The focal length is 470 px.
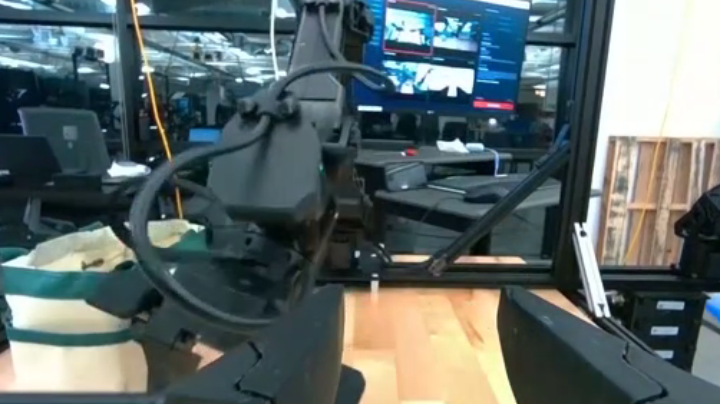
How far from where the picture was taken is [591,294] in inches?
25.64

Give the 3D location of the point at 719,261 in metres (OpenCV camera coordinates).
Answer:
(0.589, 0.097, 0.728)

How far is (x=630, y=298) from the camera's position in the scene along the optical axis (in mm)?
727

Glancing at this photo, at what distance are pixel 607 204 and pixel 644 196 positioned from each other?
0.273 meters

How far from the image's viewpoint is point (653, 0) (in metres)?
3.081

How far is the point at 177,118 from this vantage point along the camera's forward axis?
11.815 ft

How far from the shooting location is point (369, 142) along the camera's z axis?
1.443 meters

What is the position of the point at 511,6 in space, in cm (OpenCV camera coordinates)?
(45.4, -58.5, 139.4)

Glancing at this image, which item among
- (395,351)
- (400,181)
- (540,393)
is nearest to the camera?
(540,393)

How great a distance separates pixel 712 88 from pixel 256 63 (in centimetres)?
329.3

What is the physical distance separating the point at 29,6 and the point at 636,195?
4596 mm

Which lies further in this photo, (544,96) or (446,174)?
(544,96)

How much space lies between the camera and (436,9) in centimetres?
130.9

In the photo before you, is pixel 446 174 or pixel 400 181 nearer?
pixel 400 181

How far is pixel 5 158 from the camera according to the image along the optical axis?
2037 millimetres

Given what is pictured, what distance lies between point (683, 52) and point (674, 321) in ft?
10.494

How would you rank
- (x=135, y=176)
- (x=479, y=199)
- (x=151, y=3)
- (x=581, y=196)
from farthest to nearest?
(x=151, y=3), (x=135, y=176), (x=479, y=199), (x=581, y=196)

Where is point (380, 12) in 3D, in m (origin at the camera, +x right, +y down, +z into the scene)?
(0.057, -0.504, 1.255)

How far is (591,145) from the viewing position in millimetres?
693

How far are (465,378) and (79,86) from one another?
155.26 inches

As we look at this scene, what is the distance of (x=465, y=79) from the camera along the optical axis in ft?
4.644

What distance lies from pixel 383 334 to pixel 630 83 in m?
3.380
